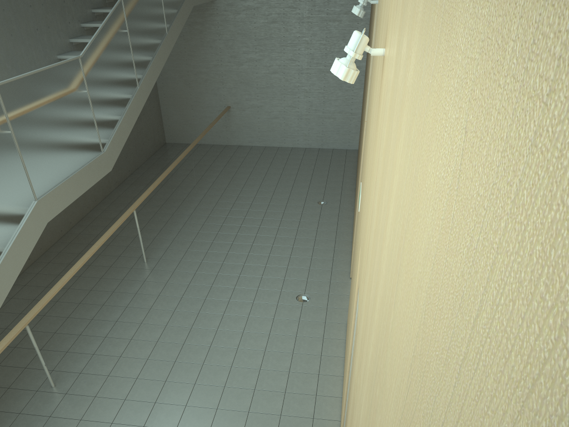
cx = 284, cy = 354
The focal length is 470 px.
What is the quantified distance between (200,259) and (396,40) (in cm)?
601

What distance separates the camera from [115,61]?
593 centimetres

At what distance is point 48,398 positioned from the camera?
4.87 meters

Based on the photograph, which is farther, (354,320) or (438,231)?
(354,320)

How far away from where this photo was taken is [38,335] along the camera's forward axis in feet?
18.6

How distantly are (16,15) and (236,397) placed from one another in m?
6.01

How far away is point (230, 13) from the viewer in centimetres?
976

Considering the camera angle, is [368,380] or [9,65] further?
[9,65]

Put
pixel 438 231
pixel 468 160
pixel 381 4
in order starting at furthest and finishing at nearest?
pixel 381 4 > pixel 438 231 > pixel 468 160

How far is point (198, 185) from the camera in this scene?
9.42m

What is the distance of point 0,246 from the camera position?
423cm

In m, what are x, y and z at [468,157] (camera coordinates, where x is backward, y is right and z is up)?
(-0.38, 0.15, 0.16)

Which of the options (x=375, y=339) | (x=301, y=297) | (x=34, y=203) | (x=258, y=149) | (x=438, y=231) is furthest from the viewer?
(x=258, y=149)

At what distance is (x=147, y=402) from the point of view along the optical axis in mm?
4809

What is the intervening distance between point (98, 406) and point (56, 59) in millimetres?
5794

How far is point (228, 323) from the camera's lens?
19.2ft

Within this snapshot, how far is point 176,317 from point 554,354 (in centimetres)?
595

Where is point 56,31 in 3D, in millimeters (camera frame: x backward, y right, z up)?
(-7139, -3441, 4889)

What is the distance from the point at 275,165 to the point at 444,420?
10.8 meters

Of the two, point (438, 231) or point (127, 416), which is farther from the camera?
point (127, 416)

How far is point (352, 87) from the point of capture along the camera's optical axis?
1031 centimetres

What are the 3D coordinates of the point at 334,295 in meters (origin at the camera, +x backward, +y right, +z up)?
(-6.31, 0.67, 0.79)

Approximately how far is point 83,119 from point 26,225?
1663 mm
